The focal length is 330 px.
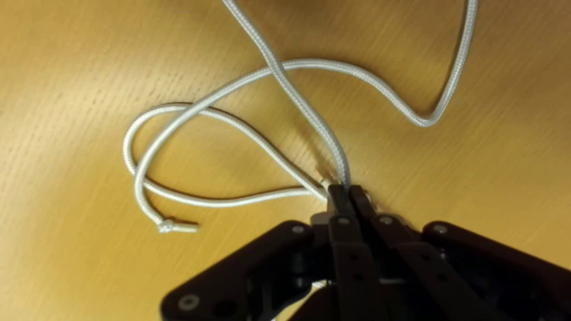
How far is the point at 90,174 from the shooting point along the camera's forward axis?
252 mm

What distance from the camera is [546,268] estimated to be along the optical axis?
0.099 meters

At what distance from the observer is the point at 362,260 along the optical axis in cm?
9.5

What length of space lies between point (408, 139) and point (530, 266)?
6.32 inches

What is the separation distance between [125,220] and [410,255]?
23.8 centimetres

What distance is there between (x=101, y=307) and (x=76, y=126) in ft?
0.541

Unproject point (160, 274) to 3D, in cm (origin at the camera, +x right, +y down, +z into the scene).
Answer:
(-10.9, 9.7, 28.3)

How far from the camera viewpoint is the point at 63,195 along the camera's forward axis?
25.6 cm

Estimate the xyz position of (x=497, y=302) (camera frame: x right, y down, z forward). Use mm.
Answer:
(67, 45, 105)

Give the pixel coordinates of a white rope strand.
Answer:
(308, 112)

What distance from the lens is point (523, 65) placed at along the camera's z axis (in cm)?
23.5

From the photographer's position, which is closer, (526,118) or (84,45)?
(84,45)

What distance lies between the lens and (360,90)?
23.8cm

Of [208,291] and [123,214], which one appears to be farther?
[123,214]

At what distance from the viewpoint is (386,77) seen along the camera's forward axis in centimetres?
23.6

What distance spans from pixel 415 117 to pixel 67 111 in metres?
0.253

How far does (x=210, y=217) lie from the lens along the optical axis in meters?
0.267

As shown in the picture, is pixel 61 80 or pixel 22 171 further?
pixel 22 171
